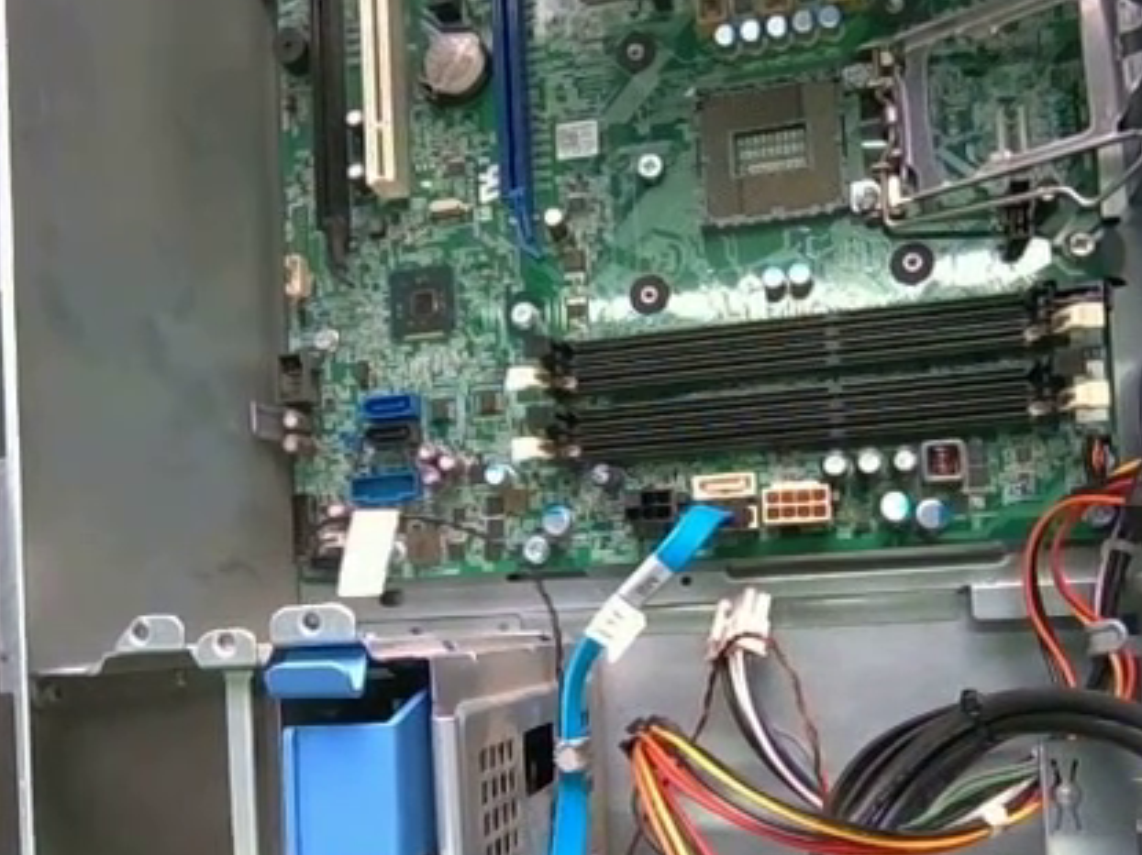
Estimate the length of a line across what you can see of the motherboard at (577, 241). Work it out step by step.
True span ~ 24.2 cm
Edges: (287, 246), (1096, 233)
Apparent span = sqrt((1096 - 287)**2 + (246 - 233)**2) = 809 px
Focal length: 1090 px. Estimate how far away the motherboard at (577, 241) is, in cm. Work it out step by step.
Distance from the camera = focal length * true span / apparent span = 1090 * 24.2 / 809 = 32.6 cm
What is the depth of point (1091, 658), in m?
0.283
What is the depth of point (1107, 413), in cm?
29.2
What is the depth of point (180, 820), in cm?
28.9
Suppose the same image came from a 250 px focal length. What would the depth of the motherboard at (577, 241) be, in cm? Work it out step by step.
Distance from the camera = focal length * true span / apparent span = 250 * 24.2 / 809 = 7.5 cm
